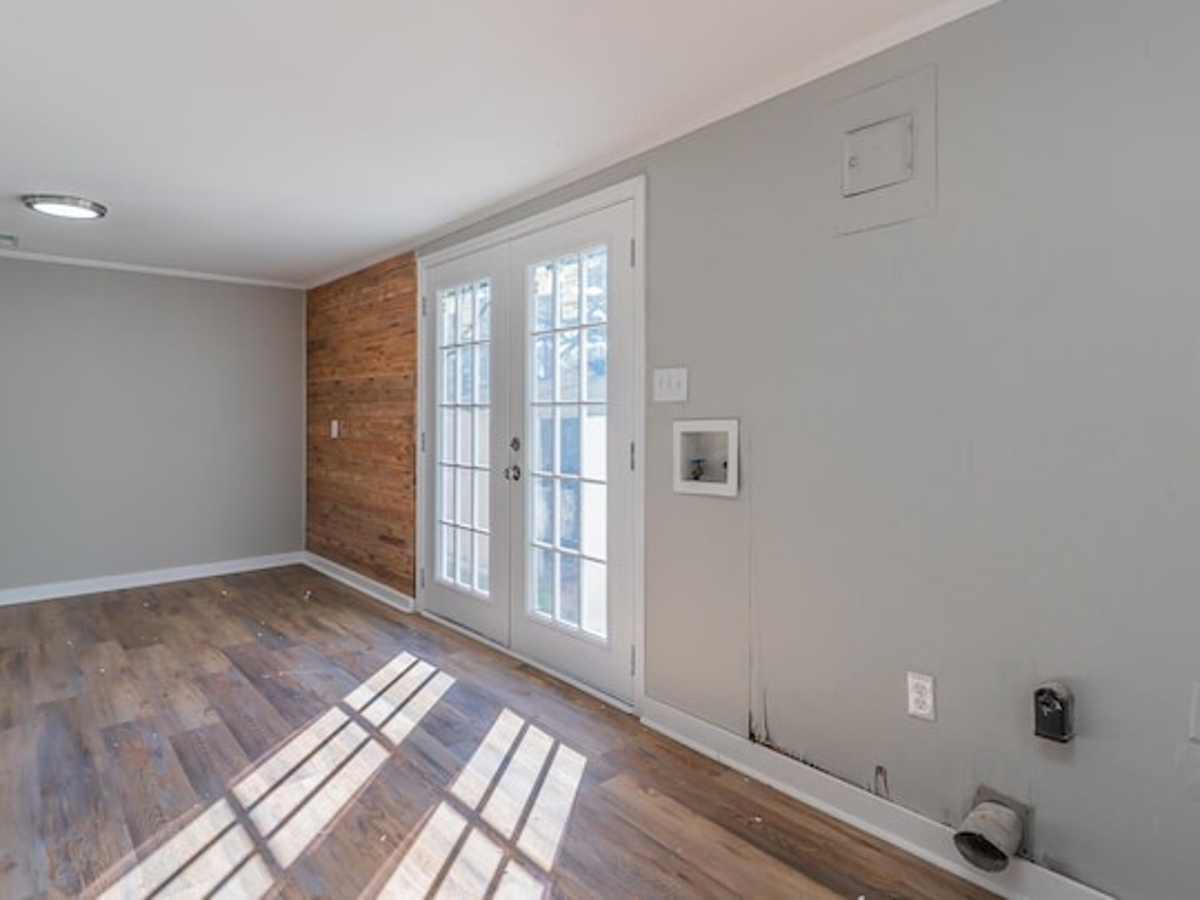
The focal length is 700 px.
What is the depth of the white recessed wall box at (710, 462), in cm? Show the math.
Edges: (706, 419), (706, 496)
True span ≈ 28.5 cm
Span in the image = 496 - 419 = 77 px
Depth = focal length * true span / span in the image = 700 * 28.5 / 77 = 259.1 cm
